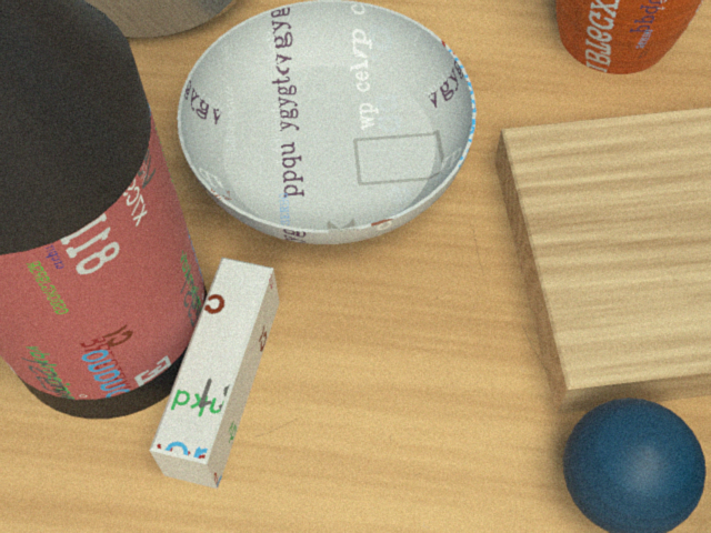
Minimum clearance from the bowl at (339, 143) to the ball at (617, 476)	2.9 in
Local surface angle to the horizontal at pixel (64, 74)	61 degrees
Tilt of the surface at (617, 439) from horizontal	24 degrees
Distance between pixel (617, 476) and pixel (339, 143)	5.5 in
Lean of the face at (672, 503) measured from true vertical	39 degrees
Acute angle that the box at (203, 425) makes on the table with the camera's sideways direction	76 degrees
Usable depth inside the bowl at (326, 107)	0.8 in
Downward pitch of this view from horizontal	60 degrees
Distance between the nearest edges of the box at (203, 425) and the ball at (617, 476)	3.4 in
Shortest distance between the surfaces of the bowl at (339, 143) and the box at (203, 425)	0.4 in
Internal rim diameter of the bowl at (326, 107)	3.5 in
